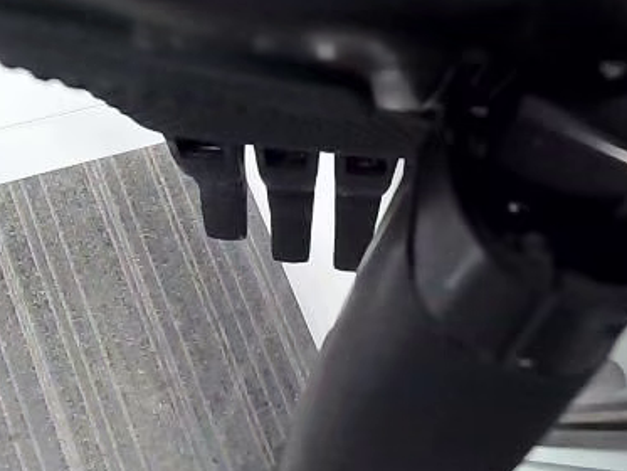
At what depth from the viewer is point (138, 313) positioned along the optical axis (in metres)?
0.561

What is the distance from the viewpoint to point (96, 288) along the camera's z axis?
0.566 meters

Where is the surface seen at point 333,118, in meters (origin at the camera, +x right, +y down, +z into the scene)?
(0.003, -0.014, 0.064)

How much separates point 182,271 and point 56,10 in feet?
1.787

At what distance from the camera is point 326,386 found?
0.223 ft

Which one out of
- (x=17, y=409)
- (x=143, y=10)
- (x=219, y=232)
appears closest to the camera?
(x=143, y=10)

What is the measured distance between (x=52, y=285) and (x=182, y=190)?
163mm

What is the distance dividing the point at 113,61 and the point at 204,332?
0.527m

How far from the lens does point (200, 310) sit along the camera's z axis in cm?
56.8

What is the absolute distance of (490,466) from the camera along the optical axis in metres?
0.063

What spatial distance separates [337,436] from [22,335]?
0.564m

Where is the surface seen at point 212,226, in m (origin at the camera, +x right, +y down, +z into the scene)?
(-0.027, -0.002, 0.145)

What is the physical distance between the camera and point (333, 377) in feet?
0.217

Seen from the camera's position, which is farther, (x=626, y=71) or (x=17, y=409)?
(x=17, y=409)

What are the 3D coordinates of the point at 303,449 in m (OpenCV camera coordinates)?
(-0.002, 0.032, 0.076)

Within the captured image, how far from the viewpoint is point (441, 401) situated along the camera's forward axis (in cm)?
6.0

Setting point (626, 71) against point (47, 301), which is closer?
point (626, 71)

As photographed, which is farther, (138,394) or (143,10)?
(138,394)

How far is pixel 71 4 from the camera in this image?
51mm

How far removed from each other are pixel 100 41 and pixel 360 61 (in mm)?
26

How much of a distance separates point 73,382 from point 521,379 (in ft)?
1.848

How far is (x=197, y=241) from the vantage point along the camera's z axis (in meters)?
0.591

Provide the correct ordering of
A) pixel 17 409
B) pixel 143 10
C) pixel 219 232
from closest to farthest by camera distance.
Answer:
1. pixel 143 10
2. pixel 219 232
3. pixel 17 409
